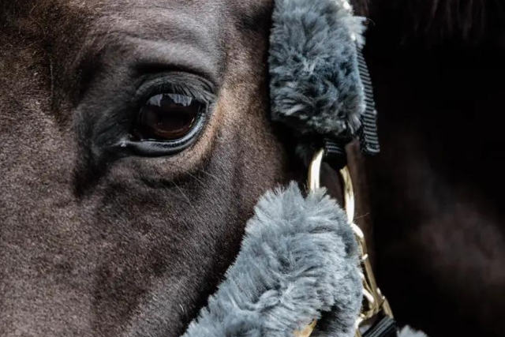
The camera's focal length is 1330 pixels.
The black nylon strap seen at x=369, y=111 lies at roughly 72.3 centimeters from the camera.
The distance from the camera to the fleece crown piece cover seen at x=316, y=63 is 68.9 centimeters.
